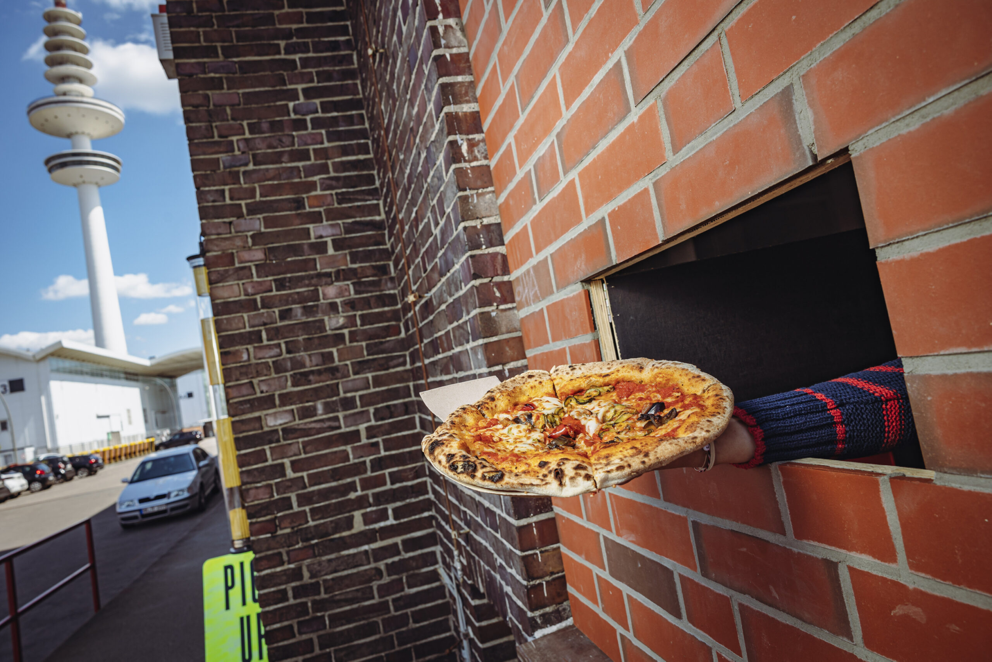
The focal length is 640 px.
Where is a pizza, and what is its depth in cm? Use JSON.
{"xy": [579, 427], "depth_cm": 65.5}
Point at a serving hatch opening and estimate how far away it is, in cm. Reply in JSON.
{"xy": [761, 297], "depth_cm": 89.3}
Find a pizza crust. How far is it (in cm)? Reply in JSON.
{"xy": [567, 462], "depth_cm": 54.8}
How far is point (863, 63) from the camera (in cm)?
47.9
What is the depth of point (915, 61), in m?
0.450
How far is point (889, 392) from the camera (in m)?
0.635
